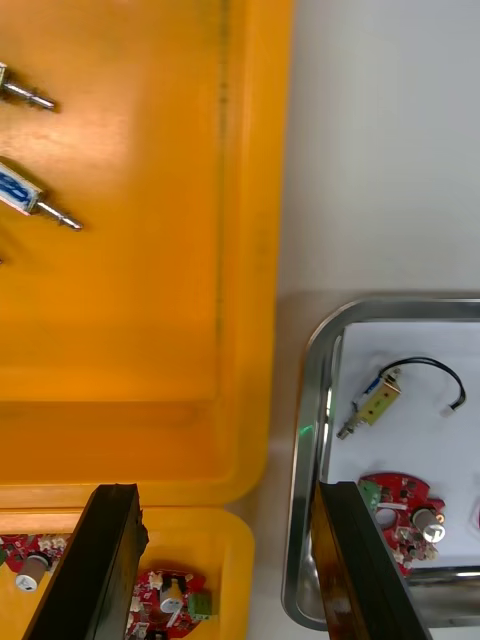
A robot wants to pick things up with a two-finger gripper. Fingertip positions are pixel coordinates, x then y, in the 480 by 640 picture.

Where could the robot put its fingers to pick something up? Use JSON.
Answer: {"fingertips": [[345, 365], [386, 422]]}

